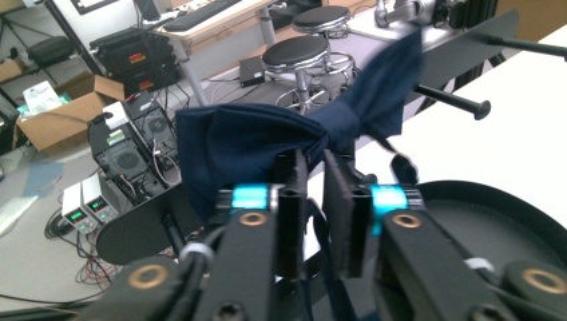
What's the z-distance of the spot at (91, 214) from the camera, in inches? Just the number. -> 52.2
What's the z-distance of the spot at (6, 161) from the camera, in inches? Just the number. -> 86.3
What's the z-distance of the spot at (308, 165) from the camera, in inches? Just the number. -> 4.3
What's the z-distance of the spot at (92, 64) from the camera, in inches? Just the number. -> 90.5
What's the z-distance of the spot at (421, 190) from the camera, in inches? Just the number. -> 11.4
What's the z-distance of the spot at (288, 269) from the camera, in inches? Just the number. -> 3.2
